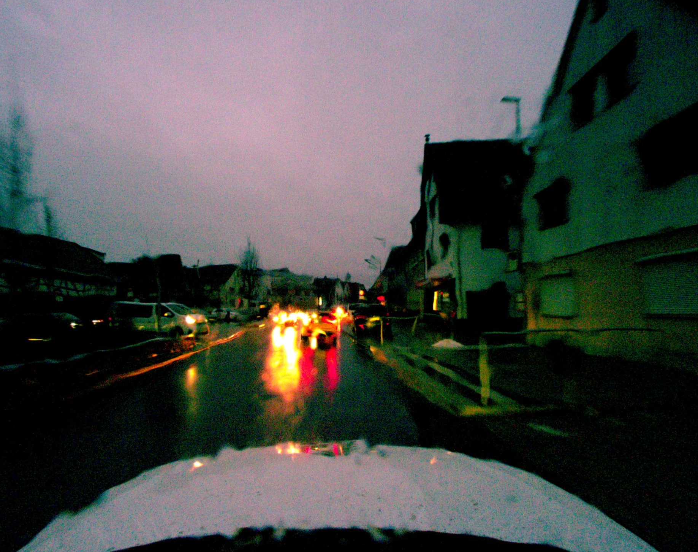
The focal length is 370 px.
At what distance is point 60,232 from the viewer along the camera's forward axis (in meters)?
14.4

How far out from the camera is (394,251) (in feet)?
209

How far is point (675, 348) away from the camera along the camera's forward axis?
7885mm

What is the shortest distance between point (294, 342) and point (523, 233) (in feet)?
32.1

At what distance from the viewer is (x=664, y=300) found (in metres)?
8.18

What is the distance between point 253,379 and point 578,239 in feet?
31.0

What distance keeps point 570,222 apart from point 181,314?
1742cm

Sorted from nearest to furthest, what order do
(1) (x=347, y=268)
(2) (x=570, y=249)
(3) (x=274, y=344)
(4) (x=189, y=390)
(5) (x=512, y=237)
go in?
(4) (x=189, y=390), (2) (x=570, y=249), (3) (x=274, y=344), (5) (x=512, y=237), (1) (x=347, y=268)

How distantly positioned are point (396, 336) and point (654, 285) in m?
11.6

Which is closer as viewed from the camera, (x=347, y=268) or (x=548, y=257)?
(x=548, y=257)

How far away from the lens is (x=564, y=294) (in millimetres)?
11347

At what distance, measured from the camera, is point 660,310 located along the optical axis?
8.24 m

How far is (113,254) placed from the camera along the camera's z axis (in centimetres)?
2874

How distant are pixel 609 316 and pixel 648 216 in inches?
99.4

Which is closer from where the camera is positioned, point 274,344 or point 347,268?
point 274,344

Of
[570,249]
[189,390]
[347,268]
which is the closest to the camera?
[189,390]

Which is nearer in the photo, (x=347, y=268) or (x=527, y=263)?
(x=527, y=263)

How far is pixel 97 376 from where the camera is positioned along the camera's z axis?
7.87 m

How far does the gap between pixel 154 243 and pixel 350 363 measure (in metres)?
26.4

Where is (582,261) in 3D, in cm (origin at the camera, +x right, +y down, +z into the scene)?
(637, -35, 1067)

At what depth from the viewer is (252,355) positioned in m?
12.0

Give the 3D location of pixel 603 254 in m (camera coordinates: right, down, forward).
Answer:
(6.40, -0.49, 9.89)

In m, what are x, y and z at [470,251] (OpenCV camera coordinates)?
(5.79, -1.12, 18.40)
